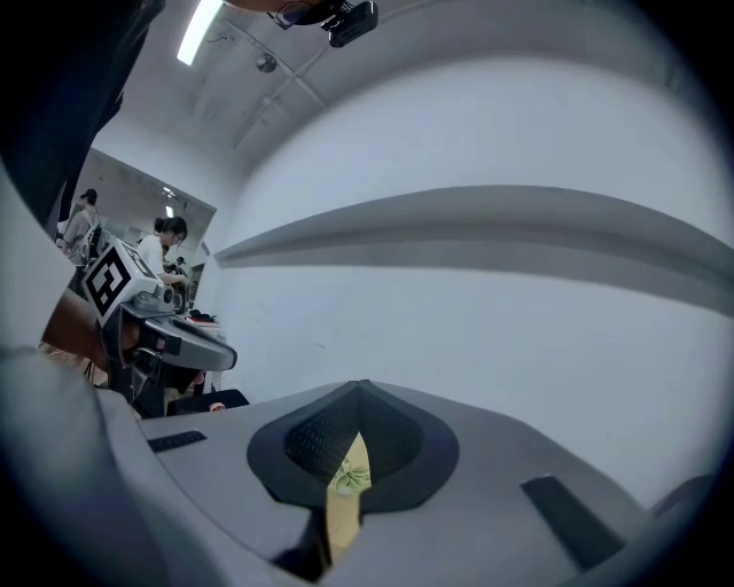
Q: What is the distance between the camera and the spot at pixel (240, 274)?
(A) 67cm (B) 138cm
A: (B) 138cm
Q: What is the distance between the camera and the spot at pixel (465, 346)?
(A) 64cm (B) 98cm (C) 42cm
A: (C) 42cm
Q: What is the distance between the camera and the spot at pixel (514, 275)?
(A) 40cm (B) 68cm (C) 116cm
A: (A) 40cm
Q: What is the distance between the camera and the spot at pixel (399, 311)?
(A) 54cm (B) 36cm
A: (A) 54cm
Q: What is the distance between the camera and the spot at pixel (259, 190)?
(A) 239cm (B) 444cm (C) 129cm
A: (C) 129cm
